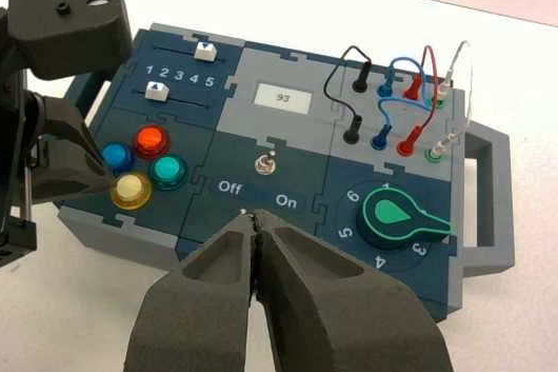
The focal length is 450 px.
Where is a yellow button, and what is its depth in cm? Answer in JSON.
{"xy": [132, 192], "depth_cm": 35.7}
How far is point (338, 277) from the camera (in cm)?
8.9
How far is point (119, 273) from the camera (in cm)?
42.0
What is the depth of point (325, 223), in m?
0.350
